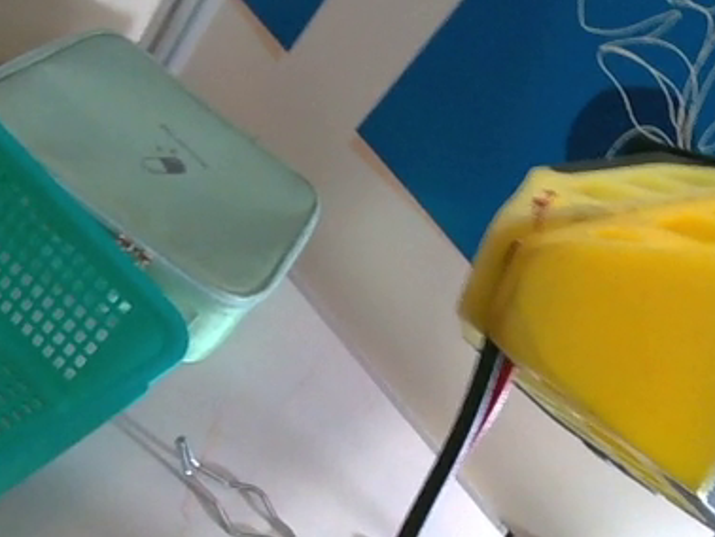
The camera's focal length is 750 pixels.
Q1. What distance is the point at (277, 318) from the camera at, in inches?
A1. 28.0 in

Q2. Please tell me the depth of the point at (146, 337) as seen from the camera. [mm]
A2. 478 mm

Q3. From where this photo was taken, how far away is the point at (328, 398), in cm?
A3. 68.3 cm

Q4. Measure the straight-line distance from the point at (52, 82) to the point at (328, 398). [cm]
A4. 34.6 cm

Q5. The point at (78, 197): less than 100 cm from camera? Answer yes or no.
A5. Yes

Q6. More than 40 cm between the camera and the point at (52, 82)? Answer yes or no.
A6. Yes

